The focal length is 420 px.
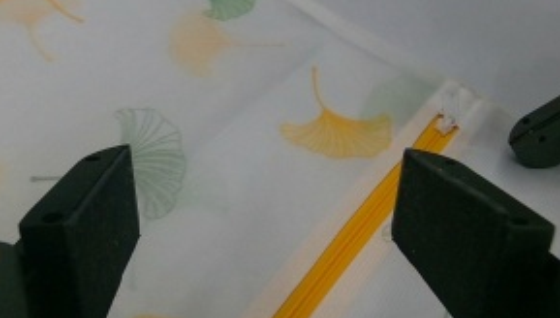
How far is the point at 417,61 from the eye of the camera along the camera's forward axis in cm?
24.7

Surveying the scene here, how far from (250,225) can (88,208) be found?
9.8cm

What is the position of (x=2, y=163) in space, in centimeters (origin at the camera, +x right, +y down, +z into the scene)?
(-11.5, 0.2, 16.4)

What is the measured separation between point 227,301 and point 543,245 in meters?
0.103

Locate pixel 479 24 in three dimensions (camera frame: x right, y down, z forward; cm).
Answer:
(12.3, -8.3, 27.9)

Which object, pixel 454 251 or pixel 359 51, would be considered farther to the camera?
pixel 359 51

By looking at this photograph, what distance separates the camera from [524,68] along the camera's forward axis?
0.852 feet

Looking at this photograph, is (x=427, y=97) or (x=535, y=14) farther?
(x=535, y=14)

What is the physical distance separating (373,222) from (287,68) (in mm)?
94

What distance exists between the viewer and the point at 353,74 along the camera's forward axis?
23.2cm

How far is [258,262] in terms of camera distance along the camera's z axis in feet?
0.523

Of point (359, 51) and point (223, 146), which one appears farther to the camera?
point (359, 51)

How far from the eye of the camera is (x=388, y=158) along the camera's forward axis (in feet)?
0.657

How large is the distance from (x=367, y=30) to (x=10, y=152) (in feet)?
0.654

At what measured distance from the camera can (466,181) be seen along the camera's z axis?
0.292 ft

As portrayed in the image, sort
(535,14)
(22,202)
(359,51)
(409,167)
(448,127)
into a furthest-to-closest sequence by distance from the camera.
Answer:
(535,14) → (359,51) → (448,127) → (22,202) → (409,167)

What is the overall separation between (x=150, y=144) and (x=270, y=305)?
86mm

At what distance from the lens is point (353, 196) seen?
0.605 feet

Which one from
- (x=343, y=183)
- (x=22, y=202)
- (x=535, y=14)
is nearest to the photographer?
(x=22, y=202)

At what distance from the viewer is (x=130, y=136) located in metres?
0.182

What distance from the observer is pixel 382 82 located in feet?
0.758

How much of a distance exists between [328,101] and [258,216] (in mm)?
76

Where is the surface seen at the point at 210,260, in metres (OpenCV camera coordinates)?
(-0.027, 0.039, 0.156)
